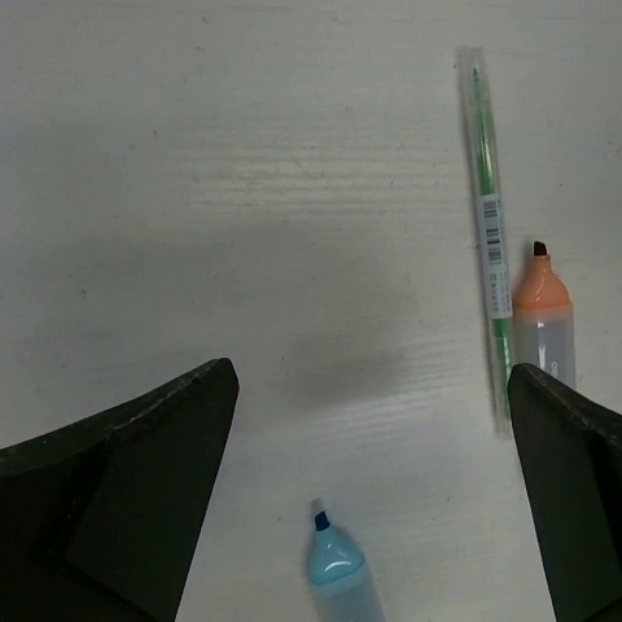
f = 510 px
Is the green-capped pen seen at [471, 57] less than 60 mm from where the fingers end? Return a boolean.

false

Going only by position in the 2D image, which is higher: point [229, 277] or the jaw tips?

point [229, 277]

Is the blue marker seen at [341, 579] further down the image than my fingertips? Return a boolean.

true

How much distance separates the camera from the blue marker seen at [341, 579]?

199 mm

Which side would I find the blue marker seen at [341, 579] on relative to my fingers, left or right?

left

